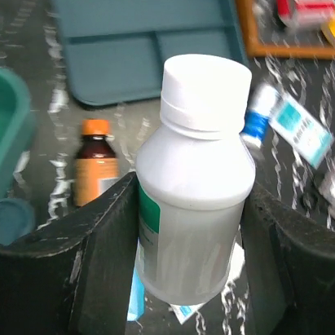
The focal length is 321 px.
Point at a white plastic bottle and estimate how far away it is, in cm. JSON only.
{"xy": [196, 188], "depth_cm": 10.5}
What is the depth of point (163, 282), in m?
0.13
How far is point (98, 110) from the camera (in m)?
0.37
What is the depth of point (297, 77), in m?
0.47
